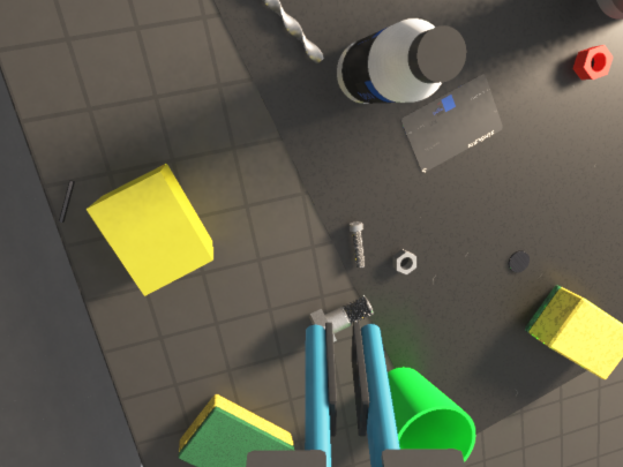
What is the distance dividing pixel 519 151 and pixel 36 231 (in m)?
0.688

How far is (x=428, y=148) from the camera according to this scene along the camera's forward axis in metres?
0.416

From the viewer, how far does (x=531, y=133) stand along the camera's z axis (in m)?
0.435

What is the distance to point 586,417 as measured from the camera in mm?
546

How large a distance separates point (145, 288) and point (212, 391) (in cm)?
14.5

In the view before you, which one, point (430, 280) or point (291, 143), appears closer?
point (291, 143)

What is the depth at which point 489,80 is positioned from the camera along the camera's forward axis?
1.355ft

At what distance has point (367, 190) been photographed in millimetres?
415

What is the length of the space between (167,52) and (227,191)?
0.116 metres

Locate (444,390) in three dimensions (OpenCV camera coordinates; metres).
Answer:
(0.141, 0.167, 0.491)

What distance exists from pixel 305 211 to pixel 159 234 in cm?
13.0

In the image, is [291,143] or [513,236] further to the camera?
[513,236]

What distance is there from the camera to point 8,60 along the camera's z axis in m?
0.333

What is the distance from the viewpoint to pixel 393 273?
44.2cm

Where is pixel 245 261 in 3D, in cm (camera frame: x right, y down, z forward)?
(-5.9, 2.5, 40.9)

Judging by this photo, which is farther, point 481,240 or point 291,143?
point 481,240

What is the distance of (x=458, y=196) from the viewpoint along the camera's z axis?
0.436 meters
